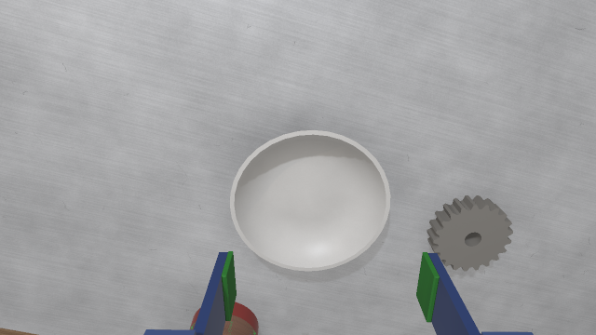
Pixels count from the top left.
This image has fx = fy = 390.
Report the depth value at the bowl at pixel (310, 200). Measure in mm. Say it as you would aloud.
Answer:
Two hundred eighty-five millimetres.
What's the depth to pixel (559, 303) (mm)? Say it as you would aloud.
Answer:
Three hundred thirty-five millimetres.
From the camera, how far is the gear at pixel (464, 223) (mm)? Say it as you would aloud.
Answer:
Two hundred eighty-three millimetres.
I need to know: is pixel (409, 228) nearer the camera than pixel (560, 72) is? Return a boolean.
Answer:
False
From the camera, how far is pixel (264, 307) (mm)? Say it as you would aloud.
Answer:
Three hundred thirty-one millimetres.
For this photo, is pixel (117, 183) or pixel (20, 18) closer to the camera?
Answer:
Pixel (20, 18).
